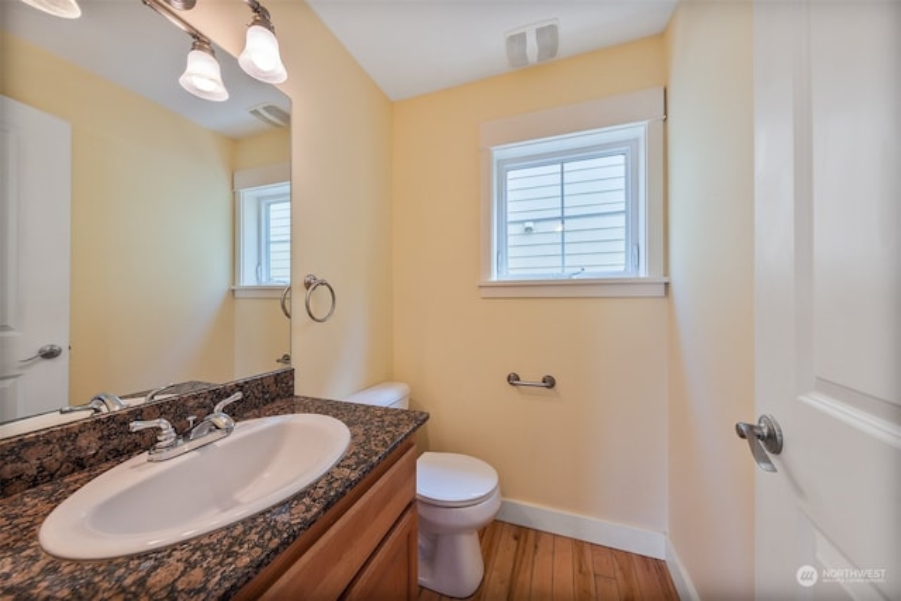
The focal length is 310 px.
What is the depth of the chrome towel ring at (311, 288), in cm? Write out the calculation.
Opposite edges: (314, 275), (315, 322)
Real size ≈ 18.7 cm
Size in the image = √((315 − 314)² + (322 − 275)²) = 47 px
Distance = focal length × real size ÷ size in the image = 310 × 18.7 ÷ 47 = 123.3 cm
